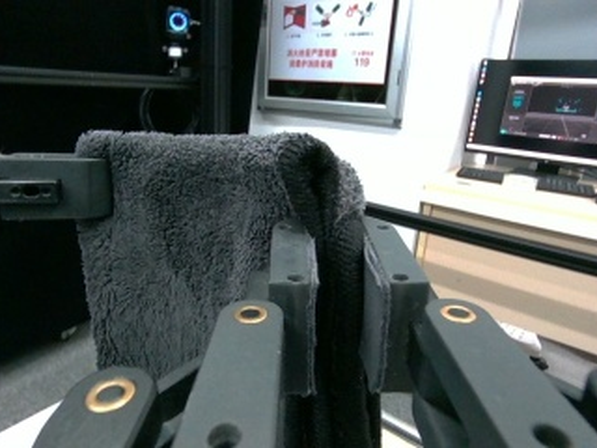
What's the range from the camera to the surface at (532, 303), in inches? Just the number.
50.2
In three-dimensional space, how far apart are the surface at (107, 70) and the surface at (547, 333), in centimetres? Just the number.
160.9
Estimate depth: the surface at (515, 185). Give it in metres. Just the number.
1.312
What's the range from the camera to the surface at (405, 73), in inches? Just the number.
49.7
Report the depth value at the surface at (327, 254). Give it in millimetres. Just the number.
96
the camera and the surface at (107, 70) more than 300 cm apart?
Nope
